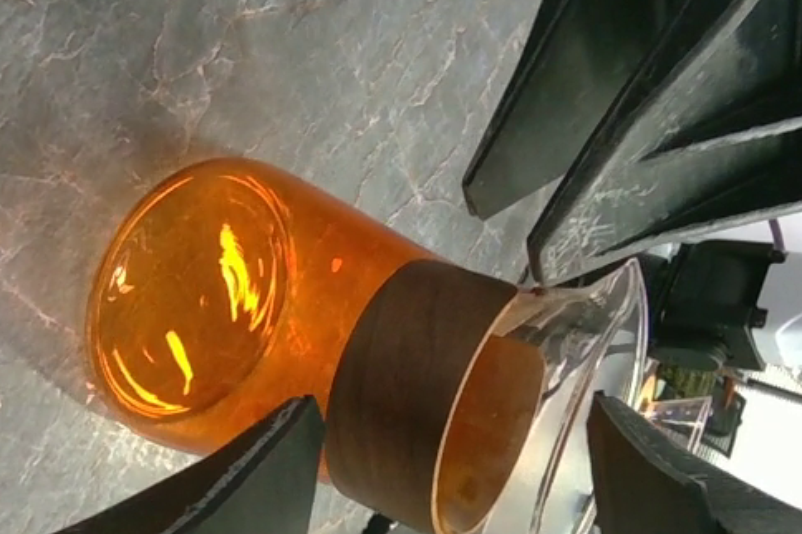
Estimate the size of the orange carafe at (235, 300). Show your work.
True size ≈ 8.5 cm
Edge pixels: (144, 434), (313, 186)
Apparent size = sqrt((313 - 144)^2 + (434 - 186)^2) = 300 px
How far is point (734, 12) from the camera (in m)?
0.15
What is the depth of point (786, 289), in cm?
45.8
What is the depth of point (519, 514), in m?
0.15
